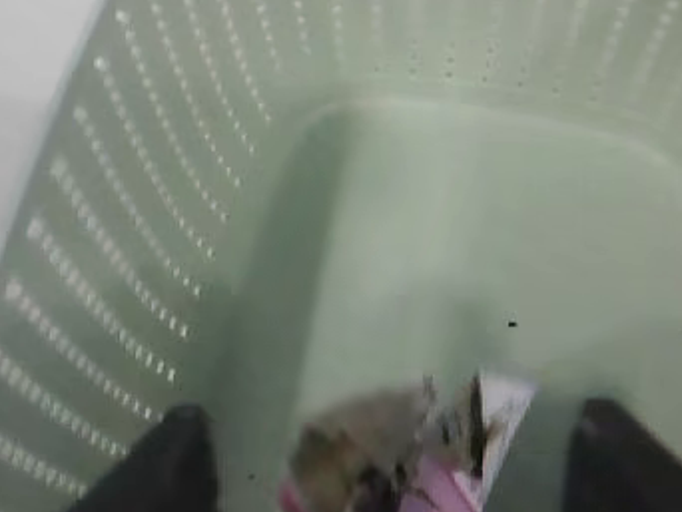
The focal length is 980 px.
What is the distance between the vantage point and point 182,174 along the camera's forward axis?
22.2cm

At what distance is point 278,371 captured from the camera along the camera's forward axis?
23.8cm

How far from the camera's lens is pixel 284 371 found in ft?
0.780

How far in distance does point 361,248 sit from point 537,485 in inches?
2.87

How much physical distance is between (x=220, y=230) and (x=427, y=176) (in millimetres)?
57

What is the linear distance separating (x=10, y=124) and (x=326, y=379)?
11.6cm

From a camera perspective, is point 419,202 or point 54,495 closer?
point 54,495

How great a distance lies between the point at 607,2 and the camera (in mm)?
237

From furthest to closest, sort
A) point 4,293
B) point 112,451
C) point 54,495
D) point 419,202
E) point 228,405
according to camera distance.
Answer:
1. point 419,202
2. point 228,405
3. point 112,451
4. point 54,495
5. point 4,293

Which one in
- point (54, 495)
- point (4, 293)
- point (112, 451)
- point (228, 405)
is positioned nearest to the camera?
point (4, 293)

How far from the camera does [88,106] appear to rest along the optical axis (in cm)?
17.6

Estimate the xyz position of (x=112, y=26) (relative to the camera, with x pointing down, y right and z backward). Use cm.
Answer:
(-4.2, -4.2, -18.0)

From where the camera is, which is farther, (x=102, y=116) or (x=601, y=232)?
(x=601, y=232)

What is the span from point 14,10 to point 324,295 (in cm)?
13.1

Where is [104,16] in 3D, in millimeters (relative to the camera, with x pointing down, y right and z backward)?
(-43, -42, -177)

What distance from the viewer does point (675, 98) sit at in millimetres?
251

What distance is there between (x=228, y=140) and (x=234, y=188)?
1.5 centimetres

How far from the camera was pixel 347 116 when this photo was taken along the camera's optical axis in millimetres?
269

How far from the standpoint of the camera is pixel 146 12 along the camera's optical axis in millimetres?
191

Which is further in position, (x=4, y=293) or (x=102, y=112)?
(x=102, y=112)

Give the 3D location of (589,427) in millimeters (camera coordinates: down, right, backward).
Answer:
(19, 28, -109)

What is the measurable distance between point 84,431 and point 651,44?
0.162m

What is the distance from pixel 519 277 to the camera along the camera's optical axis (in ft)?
0.810
